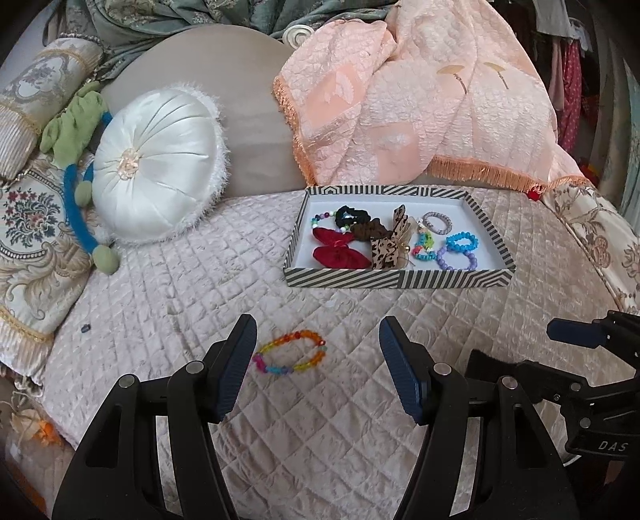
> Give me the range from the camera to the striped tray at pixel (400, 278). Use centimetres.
29.7cm
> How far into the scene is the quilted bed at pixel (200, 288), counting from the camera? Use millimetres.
350mm
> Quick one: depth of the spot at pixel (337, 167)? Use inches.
20.7in
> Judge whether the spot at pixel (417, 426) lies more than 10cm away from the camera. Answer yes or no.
Yes
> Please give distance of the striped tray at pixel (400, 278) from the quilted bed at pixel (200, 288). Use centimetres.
29.0cm
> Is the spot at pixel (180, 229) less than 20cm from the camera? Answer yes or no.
No
